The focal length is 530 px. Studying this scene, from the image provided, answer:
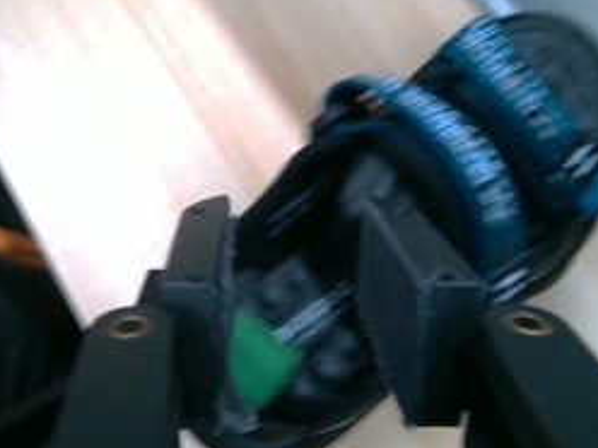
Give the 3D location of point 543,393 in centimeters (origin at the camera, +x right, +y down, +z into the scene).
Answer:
(2.6, 1.8, 5.9)

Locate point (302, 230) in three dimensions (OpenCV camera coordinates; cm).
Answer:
(0.1, 0.2, 16.4)

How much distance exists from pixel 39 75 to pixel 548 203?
0.678 feet

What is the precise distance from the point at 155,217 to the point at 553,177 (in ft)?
0.466

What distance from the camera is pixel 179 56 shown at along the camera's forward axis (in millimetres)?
223

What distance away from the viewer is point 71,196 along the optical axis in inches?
8.32

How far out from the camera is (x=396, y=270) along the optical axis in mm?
84

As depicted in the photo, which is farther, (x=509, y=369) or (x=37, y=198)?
(x=37, y=198)

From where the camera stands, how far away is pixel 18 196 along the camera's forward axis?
0.211m

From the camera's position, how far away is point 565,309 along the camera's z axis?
0.671 feet

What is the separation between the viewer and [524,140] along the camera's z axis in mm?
156

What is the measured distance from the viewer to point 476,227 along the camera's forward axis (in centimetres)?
13.7

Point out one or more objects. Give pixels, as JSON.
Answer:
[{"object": "sandal", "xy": [452, 191]}]

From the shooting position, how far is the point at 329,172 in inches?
6.07

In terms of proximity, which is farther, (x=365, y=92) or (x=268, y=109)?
(x=268, y=109)

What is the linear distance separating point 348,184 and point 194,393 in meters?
0.091

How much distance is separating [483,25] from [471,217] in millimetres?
63

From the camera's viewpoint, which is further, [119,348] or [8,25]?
[8,25]
